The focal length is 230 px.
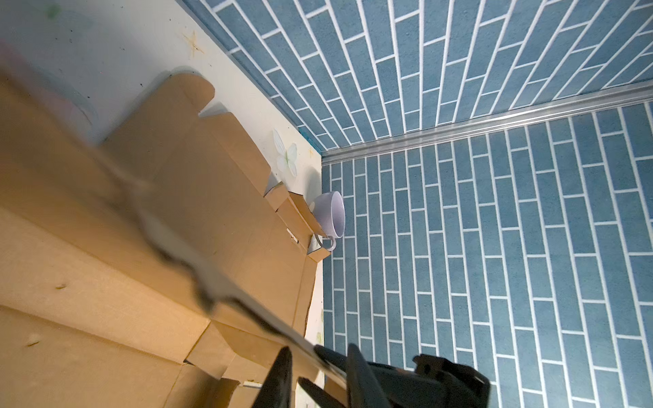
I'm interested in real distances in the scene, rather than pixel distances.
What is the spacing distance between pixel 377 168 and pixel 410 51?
0.346 m

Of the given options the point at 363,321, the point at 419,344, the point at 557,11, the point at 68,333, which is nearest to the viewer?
the point at 68,333

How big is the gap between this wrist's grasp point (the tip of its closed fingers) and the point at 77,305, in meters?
0.220

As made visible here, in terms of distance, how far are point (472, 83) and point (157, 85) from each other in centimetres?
58.2

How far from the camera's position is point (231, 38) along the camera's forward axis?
388 mm

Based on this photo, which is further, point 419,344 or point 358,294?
point 358,294

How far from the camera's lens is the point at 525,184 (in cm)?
57.2

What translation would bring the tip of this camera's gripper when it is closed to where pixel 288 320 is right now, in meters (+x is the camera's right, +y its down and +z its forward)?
(-0.060, 0.146, 0.398)

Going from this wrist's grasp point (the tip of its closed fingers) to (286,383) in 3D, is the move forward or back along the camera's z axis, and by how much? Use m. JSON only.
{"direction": "back", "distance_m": 0.021}

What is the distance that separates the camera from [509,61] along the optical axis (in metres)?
0.438

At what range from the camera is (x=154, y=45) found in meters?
0.269

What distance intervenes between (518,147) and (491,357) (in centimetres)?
49.6

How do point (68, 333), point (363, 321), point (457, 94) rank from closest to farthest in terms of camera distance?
1. point (68, 333)
2. point (457, 94)
3. point (363, 321)

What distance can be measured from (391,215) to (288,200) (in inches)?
14.00

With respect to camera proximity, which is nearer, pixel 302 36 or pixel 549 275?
pixel 302 36

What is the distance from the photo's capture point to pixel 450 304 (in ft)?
1.972

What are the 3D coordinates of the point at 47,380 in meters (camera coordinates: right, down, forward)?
(-0.203, 0.110, 0.171)

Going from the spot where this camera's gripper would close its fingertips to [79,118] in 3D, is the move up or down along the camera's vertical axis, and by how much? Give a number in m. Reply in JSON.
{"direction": "up", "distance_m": 0.139}

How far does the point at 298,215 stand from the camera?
525mm

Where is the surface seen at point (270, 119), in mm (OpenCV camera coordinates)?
(-100, -203, 481)

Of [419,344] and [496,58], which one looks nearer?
[496,58]

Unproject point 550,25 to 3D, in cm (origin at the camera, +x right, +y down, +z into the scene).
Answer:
(37.5, -29.8, 37.1)

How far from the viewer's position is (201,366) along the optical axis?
11.36 inches

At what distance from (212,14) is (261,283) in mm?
411

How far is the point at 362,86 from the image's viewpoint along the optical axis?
1.624ft

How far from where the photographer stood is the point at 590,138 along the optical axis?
0.537m

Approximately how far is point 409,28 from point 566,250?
0.572 meters
